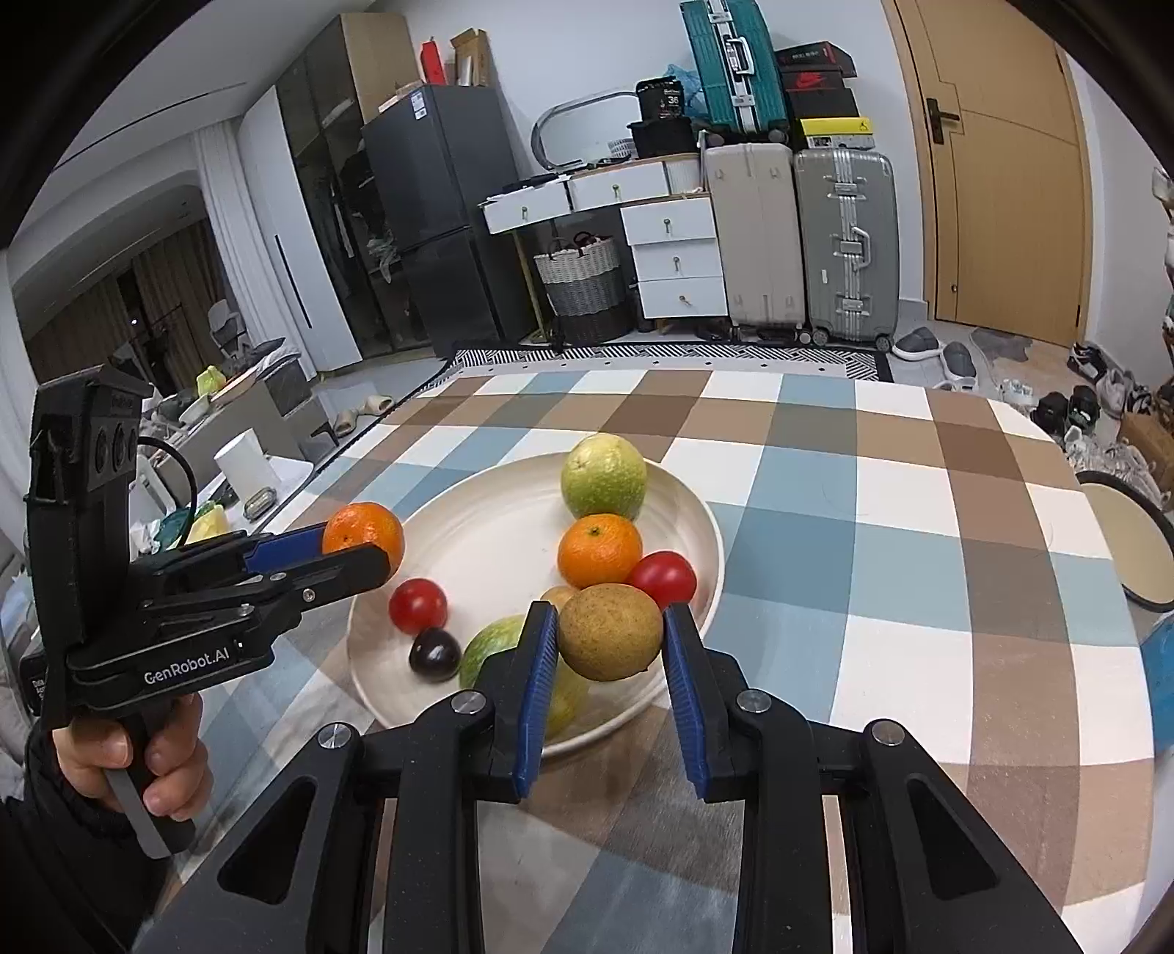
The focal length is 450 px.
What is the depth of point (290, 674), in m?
0.219
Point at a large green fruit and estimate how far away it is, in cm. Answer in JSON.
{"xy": [605, 472], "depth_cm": 22.8}
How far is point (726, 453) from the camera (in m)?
0.298
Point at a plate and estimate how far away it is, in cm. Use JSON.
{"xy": [486, 538], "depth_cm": 27.5}
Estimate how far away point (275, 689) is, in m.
0.211
